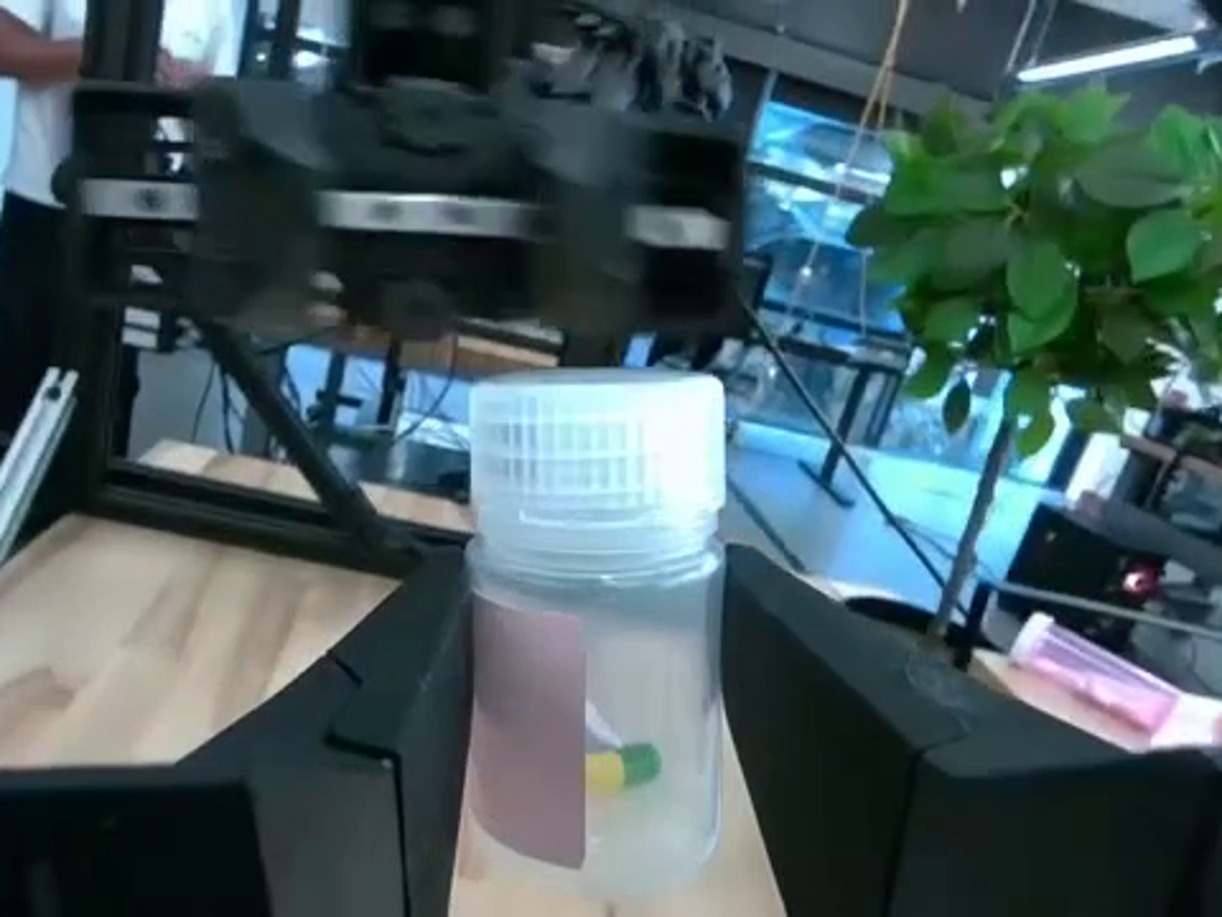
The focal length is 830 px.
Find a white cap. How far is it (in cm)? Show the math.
Location: (599, 441)
Edge pixels: (472, 449), (724, 449)
Size in pixels = 724 - 472 = 252 px
Actual size: about 2.9 cm
Distance = focal length * actual size / size in pixels = 830 * 2.9 / 252 = 9.6 cm
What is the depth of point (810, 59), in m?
4.40
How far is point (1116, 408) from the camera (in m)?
0.41
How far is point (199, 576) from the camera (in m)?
0.57
